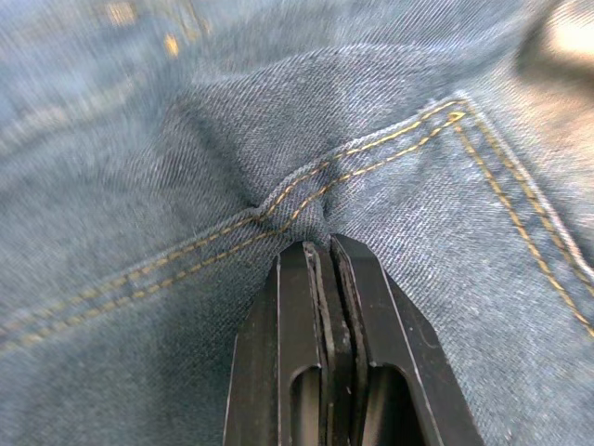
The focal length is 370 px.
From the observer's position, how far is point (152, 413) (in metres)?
0.082

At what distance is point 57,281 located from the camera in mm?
89

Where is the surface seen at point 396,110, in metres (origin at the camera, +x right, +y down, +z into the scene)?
(0.029, -0.032, 0.105)

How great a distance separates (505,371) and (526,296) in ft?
0.065

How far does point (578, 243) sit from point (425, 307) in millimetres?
42

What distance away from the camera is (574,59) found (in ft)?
0.375

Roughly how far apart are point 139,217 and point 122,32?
2.41 inches

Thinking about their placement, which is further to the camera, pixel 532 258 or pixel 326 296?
pixel 532 258

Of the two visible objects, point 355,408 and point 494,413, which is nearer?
point 355,408

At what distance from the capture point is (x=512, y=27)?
118mm

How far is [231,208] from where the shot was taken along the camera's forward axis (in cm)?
9.6

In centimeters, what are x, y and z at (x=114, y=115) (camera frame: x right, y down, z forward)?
(-5.3, -3.0, 10.4)

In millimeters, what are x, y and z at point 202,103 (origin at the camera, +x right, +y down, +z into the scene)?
(-25, -30, 94)

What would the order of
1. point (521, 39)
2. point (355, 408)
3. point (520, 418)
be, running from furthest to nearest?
point (521, 39) → point (520, 418) → point (355, 408)

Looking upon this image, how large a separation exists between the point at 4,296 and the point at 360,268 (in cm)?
8.4

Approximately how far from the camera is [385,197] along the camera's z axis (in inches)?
3.97

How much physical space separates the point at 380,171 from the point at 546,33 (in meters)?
0.077

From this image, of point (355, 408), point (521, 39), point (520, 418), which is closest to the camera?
point (355, 408)

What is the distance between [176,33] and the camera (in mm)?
107

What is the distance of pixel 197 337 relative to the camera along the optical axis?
0.292 feet

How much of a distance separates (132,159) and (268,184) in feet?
0.126

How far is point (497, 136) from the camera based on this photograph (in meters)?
0.106
